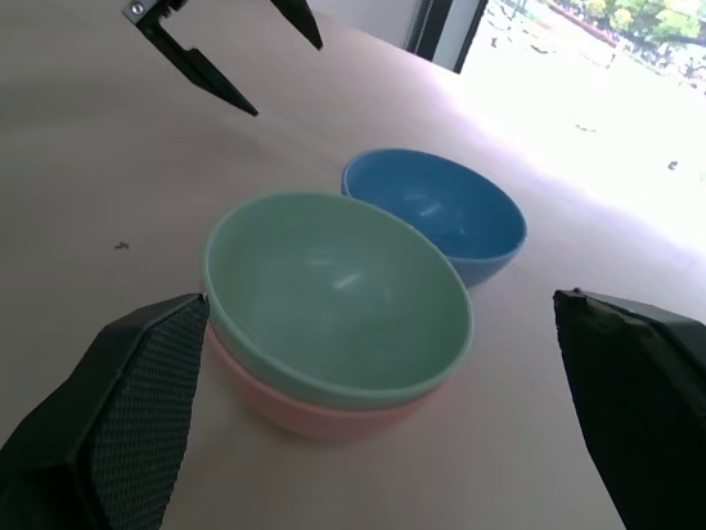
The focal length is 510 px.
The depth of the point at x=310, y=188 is 0.414 metres.
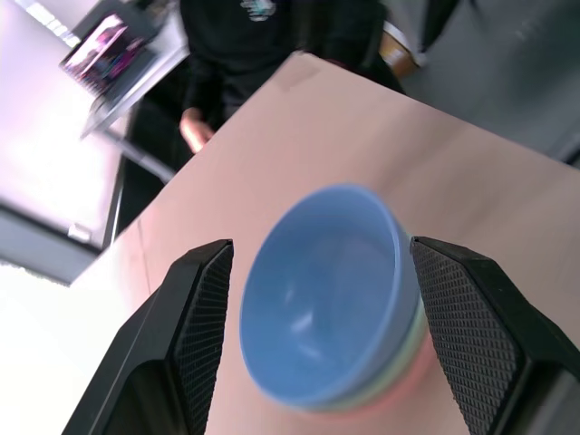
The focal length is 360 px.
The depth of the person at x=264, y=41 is 0.870 metres.
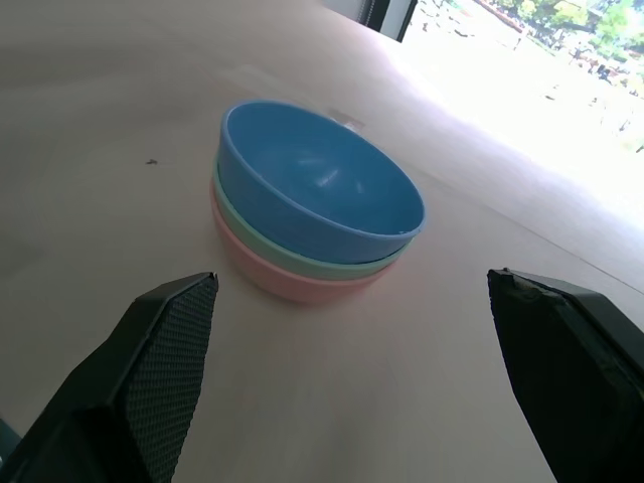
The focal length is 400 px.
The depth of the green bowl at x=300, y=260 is 0.217 metres.
